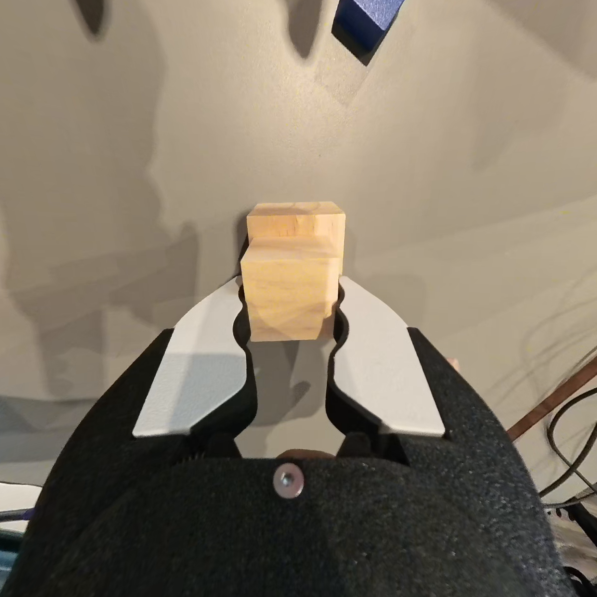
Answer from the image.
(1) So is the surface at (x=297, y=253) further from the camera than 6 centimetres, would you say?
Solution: Yes.
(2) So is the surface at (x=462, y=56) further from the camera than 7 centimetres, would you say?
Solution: Yes.
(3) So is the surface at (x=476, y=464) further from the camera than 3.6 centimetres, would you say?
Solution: Yes.
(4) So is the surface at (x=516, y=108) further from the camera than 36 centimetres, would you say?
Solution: No.
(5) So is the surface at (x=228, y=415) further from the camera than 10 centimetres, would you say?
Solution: No.
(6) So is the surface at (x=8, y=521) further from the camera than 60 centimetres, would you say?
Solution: No.
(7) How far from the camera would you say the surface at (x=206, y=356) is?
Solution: Approximately 8.1 centimetres.
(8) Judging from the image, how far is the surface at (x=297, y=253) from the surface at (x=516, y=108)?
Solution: Approximately 16.6 centimetres.
